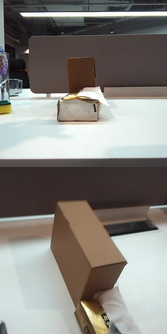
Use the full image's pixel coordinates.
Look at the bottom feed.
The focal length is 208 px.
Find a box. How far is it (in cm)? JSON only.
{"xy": [85, 251], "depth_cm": 45.4}
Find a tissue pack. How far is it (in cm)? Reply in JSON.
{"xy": [98, 324], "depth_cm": 46.2}
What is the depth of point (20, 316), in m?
0.499
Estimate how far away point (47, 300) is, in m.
0.546
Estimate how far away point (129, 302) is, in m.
0.600
